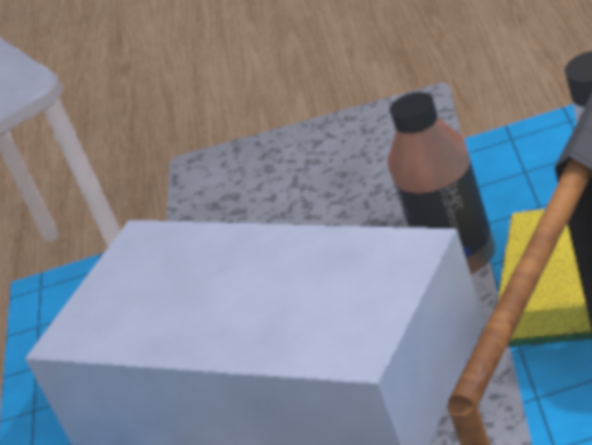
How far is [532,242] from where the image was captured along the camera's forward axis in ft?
1.341

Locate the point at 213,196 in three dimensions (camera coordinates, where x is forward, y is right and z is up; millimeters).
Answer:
(1257, -65, 21)

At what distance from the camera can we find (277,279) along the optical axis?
1.006 m

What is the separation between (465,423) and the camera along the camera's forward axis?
0.373 m

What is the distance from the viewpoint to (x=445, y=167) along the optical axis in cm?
103.1

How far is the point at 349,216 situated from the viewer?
3.867 ft

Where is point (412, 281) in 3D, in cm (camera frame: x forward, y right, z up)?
(96.2, 7.1, -3.6)

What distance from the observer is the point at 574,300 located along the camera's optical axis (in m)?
0.978

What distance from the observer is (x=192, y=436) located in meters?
1.006

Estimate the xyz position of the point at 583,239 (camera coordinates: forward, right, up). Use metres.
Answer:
(0.457, 0.084, -0.005)

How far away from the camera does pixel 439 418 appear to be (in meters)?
0.976

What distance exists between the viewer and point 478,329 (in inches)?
40.41
